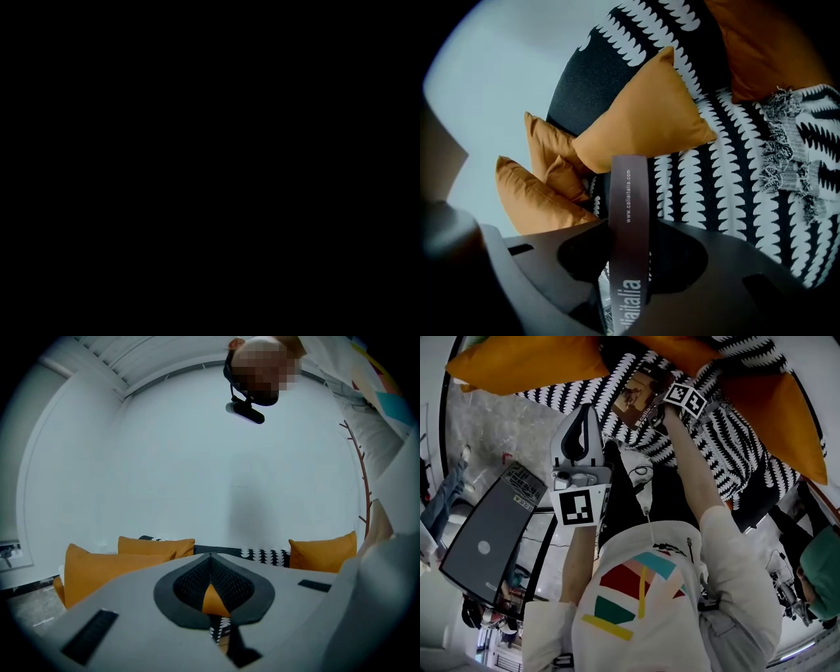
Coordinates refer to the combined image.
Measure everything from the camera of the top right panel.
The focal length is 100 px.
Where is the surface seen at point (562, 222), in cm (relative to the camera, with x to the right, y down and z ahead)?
(-17.0, 13.1, 20.0)

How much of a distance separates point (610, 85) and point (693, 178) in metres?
0.271

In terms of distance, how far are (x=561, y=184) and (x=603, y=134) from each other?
0.725ft

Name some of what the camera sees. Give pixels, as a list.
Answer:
- fringed black-and-white throw [794,157]
- book [628,223]

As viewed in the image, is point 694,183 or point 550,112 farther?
point 550,112

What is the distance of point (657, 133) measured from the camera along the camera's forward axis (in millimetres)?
160

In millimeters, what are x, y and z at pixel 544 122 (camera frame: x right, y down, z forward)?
(-314, -167, 271)

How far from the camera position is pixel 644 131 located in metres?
0.162

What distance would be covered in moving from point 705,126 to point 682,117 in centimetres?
5.3

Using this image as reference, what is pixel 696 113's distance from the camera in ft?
0.440

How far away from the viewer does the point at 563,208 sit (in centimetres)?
21.6

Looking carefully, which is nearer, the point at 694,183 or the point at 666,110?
the point at 666,110

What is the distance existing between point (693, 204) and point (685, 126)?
13.2cm

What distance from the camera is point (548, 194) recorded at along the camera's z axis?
8.47 inches

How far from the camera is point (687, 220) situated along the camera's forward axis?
5.79 inches

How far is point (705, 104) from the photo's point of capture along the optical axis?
0.611 ft

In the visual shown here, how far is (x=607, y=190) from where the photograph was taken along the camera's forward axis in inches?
13.22
